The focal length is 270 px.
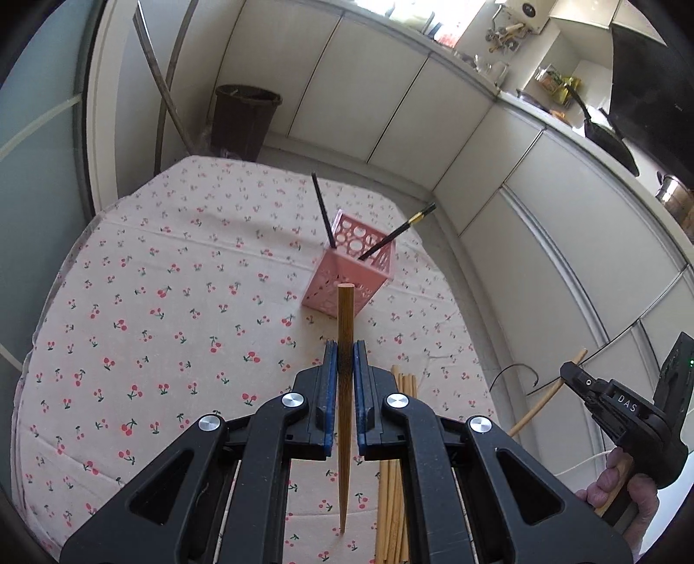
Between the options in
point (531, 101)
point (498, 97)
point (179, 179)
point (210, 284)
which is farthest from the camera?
point (498, 97)

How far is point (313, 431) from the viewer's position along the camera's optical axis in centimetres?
6.5

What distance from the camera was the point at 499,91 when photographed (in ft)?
2.864

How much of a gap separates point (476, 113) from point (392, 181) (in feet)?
1.926

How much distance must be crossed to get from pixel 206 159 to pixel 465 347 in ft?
1.965

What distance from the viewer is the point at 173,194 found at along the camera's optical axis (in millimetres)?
348

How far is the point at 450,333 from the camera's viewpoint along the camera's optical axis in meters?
0.411

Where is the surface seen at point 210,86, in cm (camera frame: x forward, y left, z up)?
(75.8, 55.4, 80.1)

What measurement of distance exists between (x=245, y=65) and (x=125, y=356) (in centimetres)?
114.5

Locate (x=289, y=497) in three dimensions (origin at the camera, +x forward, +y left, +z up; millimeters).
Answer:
(180, 52, -193)

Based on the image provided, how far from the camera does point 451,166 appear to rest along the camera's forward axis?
1.227 metres

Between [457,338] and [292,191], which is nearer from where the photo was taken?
[457,338]

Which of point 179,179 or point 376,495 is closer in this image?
point 376,495

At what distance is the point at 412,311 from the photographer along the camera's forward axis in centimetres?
40.4

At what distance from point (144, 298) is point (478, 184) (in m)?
1.226

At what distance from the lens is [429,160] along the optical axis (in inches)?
47.81

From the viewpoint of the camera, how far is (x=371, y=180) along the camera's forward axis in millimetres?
1298
